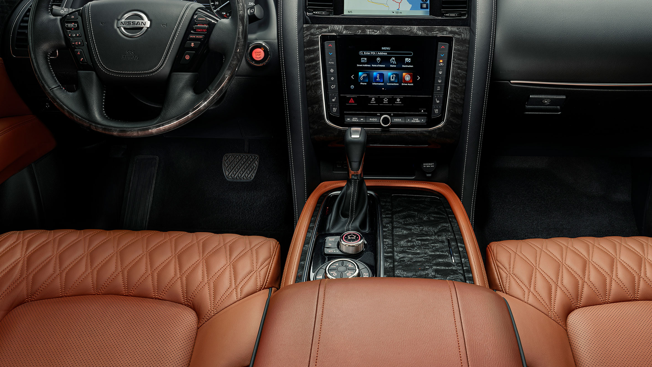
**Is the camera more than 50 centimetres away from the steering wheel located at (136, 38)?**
yes

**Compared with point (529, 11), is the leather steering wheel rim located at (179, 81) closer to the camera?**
yes

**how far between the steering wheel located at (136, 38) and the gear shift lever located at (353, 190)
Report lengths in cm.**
46.1

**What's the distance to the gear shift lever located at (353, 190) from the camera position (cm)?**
98.8

